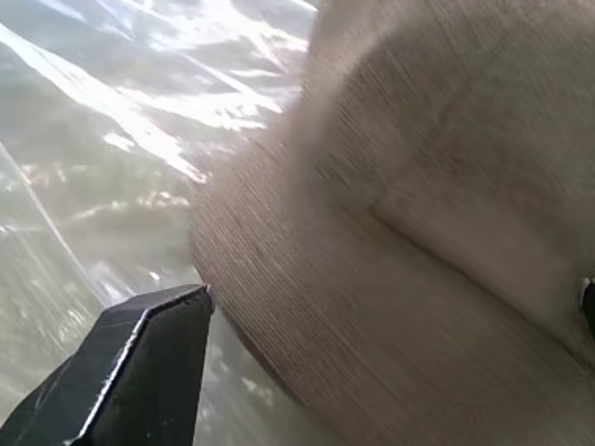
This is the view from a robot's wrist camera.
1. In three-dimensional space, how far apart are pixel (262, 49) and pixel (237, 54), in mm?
6 millimeters.
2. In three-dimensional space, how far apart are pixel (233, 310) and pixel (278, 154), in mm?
30 millimeters.
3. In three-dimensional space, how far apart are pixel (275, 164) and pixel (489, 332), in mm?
48 millimeters.
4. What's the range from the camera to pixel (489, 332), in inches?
3.8 inches.
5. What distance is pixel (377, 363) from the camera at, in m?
0.098 meters.
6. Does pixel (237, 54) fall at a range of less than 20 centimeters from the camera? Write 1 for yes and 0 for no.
1
